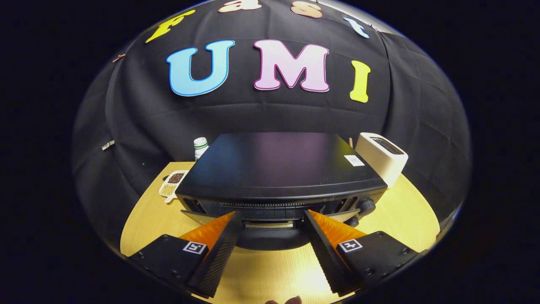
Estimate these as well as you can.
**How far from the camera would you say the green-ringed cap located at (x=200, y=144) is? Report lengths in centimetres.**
39.0

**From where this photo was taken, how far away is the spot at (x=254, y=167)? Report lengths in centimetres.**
21.4

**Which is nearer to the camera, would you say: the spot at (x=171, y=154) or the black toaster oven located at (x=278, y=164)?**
black toaster oven located at (x=278, y=164)

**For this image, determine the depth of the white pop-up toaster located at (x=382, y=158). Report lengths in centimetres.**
34.6

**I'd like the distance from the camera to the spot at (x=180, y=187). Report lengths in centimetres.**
16.8

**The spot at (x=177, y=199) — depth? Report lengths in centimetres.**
34.2

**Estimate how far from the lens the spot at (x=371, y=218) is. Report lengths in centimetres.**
28.0

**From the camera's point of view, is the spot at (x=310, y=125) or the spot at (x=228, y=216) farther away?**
spot at (x=310, y=125)

